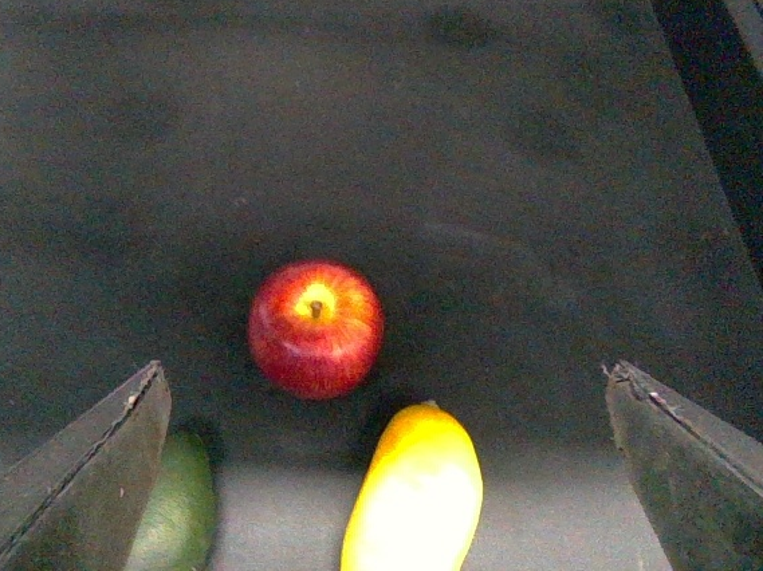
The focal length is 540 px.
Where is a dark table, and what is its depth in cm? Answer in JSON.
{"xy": [309, 103], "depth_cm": 45.1}
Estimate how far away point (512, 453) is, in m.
0.31
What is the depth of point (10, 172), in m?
0.41
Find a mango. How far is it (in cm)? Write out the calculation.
Location: (415, 497)
Endpoints: (363, 478), (479, 517)
Apparent size = sqrt((479 - 363)**2 + (517 - 478)**2) = 122 px
Actual size ~ 5.9 cm
Depth = focal length * actual size / apparent size = 540 * 5.9 / 122 = 26.1 cm
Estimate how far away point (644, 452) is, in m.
0.09
